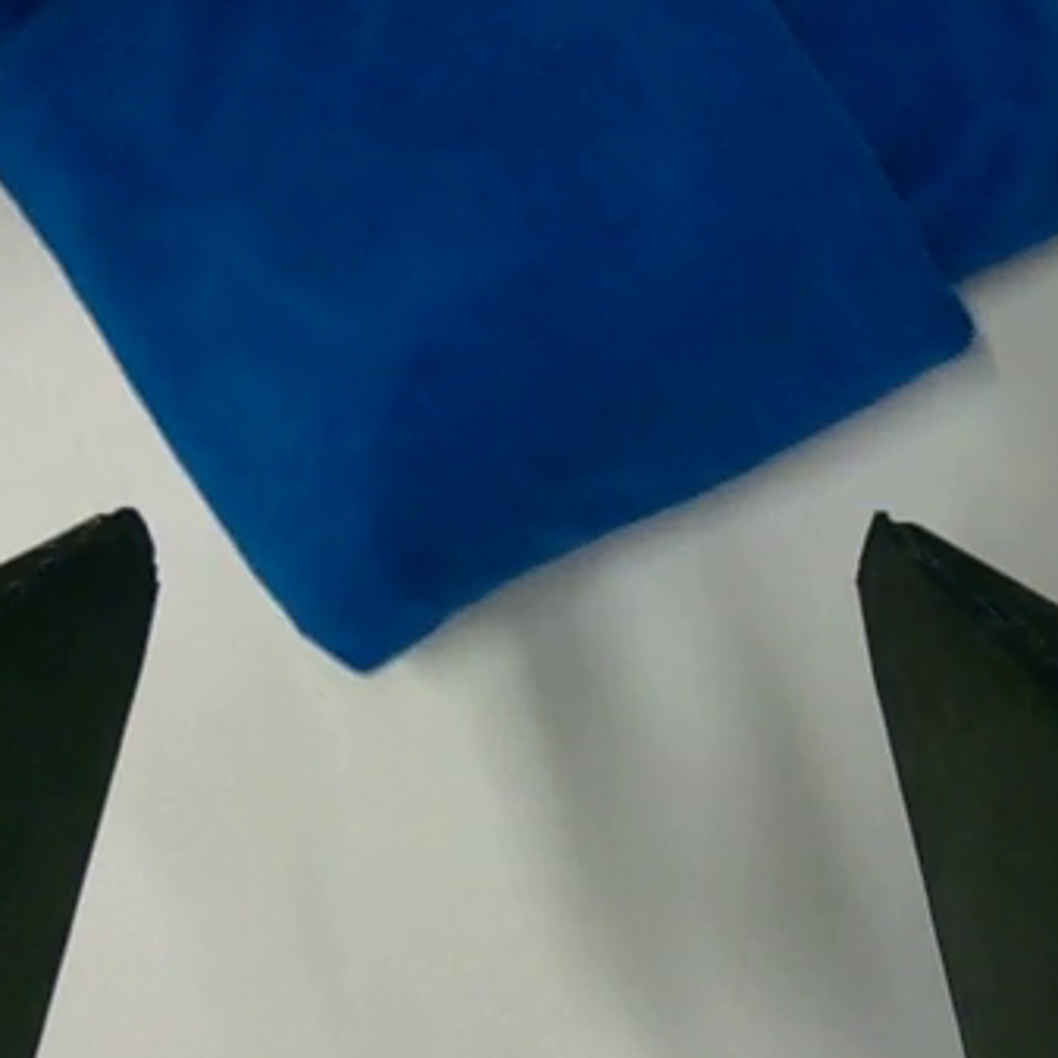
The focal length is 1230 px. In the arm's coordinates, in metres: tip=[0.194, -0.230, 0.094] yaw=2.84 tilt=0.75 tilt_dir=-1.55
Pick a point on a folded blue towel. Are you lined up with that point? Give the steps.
Folded blue towel: pixel (486, 183)
Spot straight below the gripper: (622, 451)
Gap right in the image ≈ -0.022 m
Gap up in the image ≈ 0.045 m
Image right, in the arm's axes = (cos(yaw), sin(yaw)) = (cos(2.84), sin(2.84)) = (-0.955, 0.297)
Image up, in the arm's axes = (-sin(yaw), cos(yaw)) = (-0.297, -0.955)
Move = gap right × image right + gap up × image up = -0.022 × (-0.955, 0.297) + 0.045 × (-0.297, -0.955) = (0.008, -0.050) m
New position = tip + move = (0.194, -0.230) + (0.008, -0.050) = (0.202, -0.280) m
Length of the move = √(0.008² + (-0.050)²) = 0.051 m
Lined up (within 0.02 m)? 0.051 ≥ 0.02, so no
